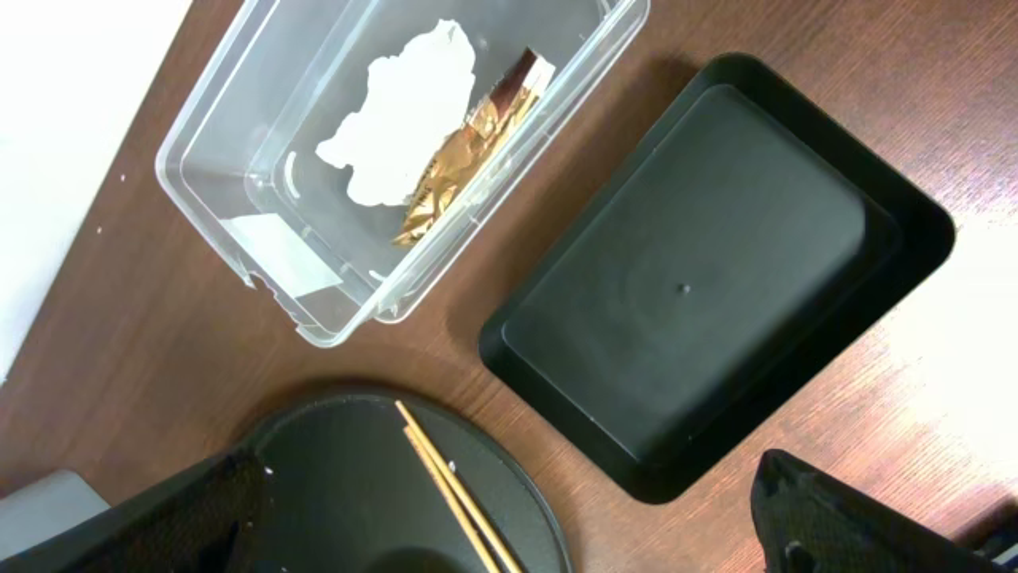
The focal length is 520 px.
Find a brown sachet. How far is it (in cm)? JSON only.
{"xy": [479, 137], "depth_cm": 37.1}
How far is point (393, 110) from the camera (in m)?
0.36
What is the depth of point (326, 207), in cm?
44.2
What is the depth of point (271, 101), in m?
0.40
